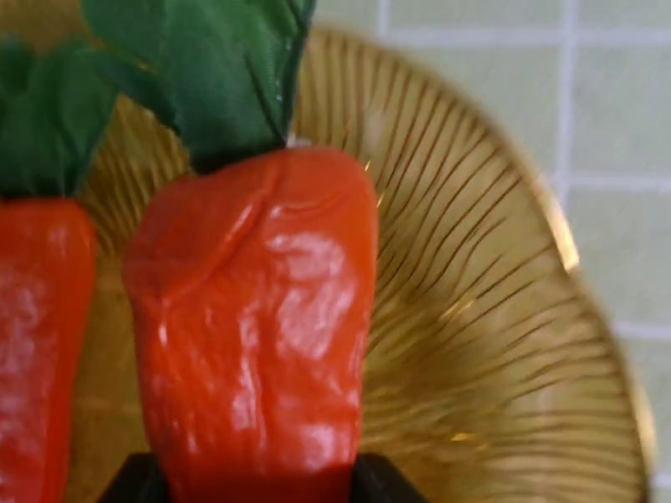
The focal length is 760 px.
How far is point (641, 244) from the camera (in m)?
0.185
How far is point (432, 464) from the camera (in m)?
0.197
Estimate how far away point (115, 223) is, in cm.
20.8
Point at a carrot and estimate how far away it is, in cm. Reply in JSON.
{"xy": [253, 249], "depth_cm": 9.8}
